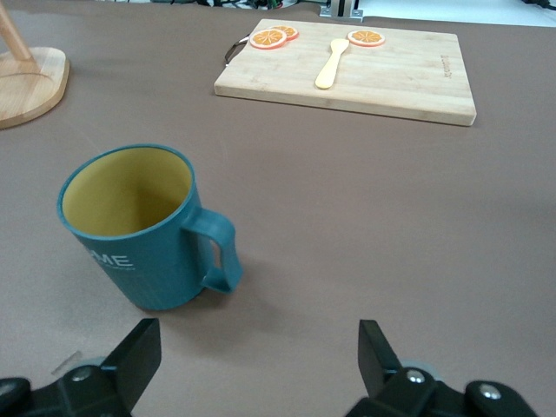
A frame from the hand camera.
(1) Should the camera pan left to bring the cup to the centre of the shot?
Solution: yes
(2) If something struck the cup on its right as seen in the photo, would the cup move toward the middle or the edge of the frame?
Solution: the edge
